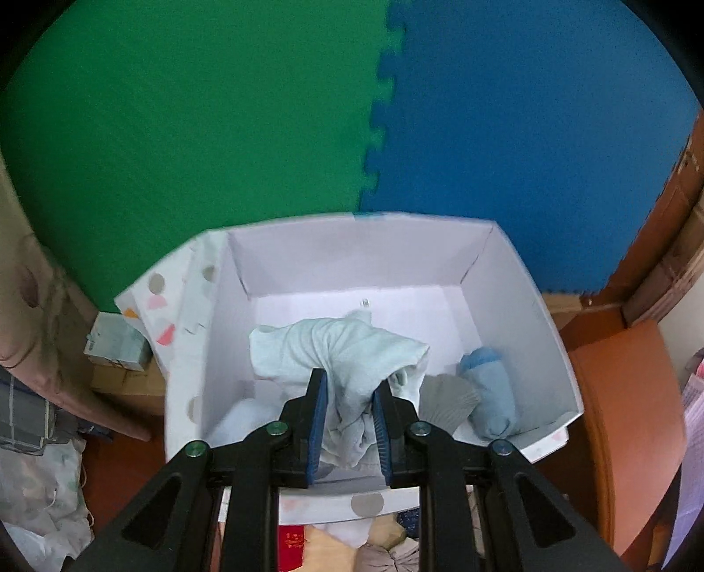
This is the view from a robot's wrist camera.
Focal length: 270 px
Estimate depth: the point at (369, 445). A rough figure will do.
0.12 m
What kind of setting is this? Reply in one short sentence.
It is a cluttered indoor space with green and blue interlocking mats at the back.
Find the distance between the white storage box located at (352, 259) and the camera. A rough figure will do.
0.29 m
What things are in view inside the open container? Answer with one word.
Clothes
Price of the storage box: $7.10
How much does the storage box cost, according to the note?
It costs $7.10.
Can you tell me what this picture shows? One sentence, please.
A black two-fingered gripper is reaching into an open white box that holds a crumpled pale cloth and a few other soft items, with green and blue mats behind it.
